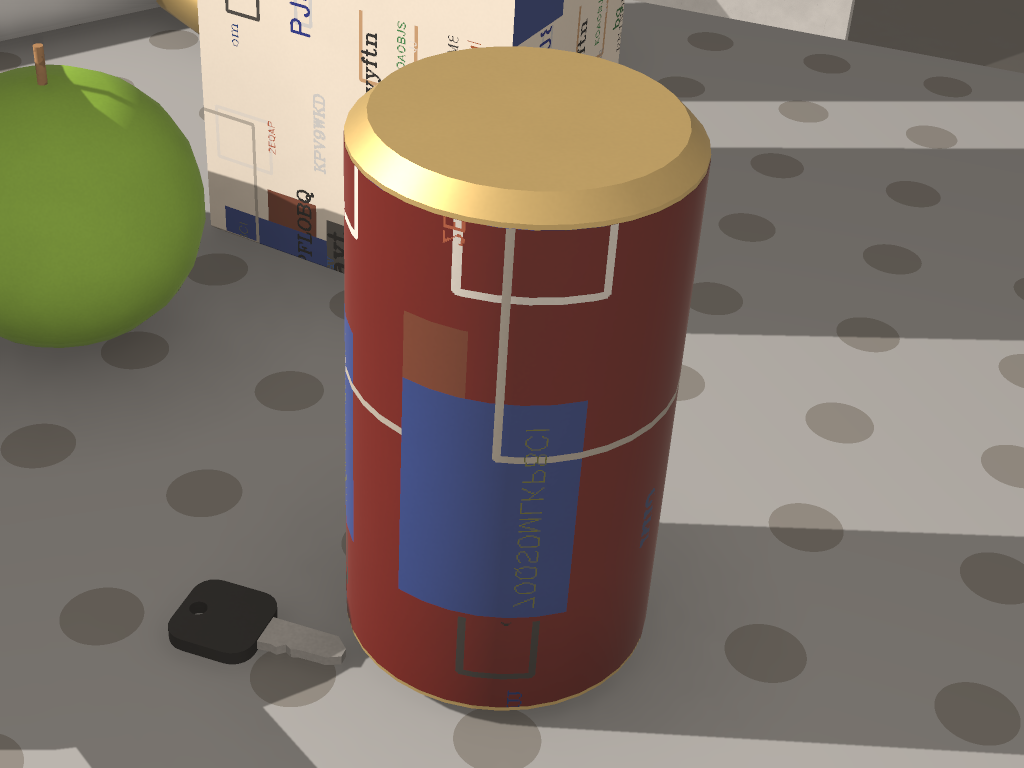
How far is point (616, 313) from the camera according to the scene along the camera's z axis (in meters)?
0.276

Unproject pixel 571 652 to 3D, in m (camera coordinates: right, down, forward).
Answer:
(0.012, 0.054, 0.322)

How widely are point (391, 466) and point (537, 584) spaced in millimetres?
36

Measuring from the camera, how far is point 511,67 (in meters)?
0.301

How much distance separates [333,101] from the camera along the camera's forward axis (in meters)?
0.437

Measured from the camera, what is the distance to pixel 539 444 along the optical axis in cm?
28.7

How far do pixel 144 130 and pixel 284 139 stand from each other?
0.058m

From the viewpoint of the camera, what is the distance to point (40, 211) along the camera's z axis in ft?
1.260

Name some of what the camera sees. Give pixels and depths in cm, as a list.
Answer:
- key (244, 627): 34.3 cm

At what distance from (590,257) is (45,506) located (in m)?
0.173

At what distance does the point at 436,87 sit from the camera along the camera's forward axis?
0.292m

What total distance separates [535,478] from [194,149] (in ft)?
0.903

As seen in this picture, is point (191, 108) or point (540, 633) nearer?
point (540, 633)

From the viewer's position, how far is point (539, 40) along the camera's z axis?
1.352 feet

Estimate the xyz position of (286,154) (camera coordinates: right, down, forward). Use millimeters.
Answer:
(-64, -65, 455)

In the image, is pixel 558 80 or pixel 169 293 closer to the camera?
pixel 558 80

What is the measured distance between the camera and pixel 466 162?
0.268 m

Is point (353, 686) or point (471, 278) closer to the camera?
point (471, 278)
